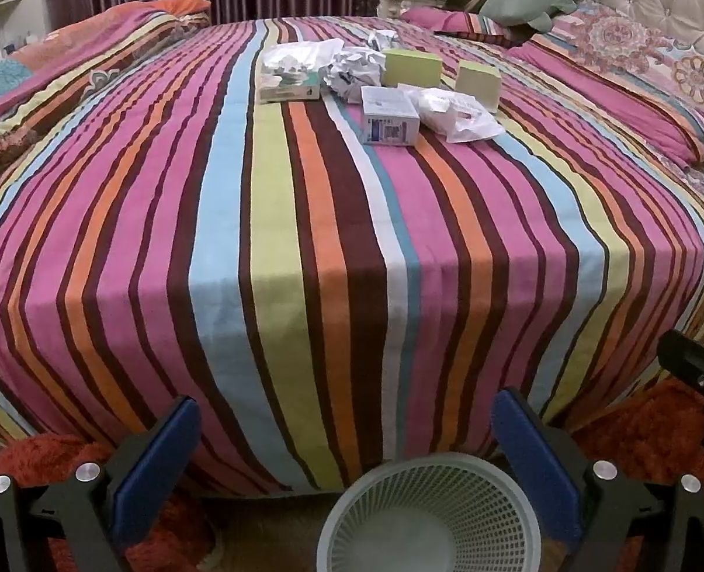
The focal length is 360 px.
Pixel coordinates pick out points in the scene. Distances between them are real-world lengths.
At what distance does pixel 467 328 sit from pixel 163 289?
0.197 metres

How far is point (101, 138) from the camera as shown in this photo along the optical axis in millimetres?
323

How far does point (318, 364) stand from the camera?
232 mm

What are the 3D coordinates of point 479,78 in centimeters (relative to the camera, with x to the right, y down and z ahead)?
(15.2, -25.0, 35.8)

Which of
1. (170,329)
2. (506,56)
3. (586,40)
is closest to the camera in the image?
(170,329)

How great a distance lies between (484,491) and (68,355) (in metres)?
0.450

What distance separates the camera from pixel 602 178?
0.979ft

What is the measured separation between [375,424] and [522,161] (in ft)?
0.889

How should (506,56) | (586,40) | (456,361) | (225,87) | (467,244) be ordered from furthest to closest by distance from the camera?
(506,56) > (586,40) > (225,87) > (456,361) > (467,244)

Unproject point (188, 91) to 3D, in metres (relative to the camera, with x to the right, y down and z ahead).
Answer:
(-0.227, -0.276, 0.413)

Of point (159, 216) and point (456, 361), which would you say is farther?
point (456, 361)

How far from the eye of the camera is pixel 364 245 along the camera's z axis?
0.709 feet

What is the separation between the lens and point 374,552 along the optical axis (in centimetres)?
38.5

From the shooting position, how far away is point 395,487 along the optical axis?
15.49 inches

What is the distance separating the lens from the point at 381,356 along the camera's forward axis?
23.6 centimetres

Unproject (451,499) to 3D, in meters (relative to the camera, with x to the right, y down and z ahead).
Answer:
(0.138, 0.288, 0.413)

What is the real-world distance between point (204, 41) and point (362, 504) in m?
1.115

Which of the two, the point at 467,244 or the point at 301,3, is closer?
the point at 467,244

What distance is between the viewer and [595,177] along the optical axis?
0.976 ft

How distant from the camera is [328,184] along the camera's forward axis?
24.5cm

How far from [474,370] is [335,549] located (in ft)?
0.795

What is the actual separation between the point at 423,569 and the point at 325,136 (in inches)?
21.31
